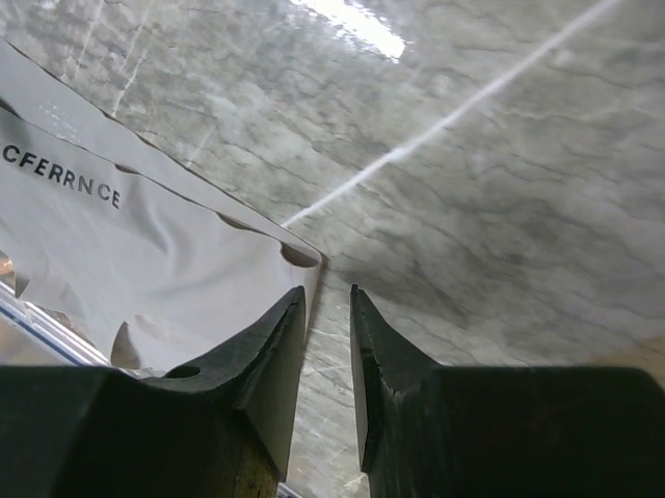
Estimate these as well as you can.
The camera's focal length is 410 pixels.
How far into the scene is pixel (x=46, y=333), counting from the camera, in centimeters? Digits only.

41.0

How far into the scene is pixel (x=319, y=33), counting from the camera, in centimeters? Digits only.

10.6

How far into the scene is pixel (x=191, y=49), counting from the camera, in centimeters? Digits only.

12.7

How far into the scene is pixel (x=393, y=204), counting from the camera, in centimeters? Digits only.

12.9

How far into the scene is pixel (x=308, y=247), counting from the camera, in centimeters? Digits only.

15.8

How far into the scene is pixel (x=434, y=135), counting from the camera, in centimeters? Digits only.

10.9

